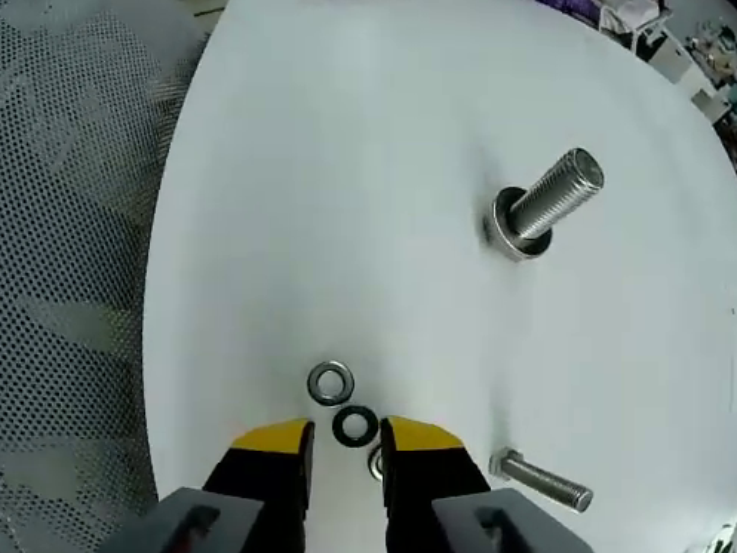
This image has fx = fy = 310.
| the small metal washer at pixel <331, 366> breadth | 2.0 cm |
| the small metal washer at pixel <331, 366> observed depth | 13.2 cm |
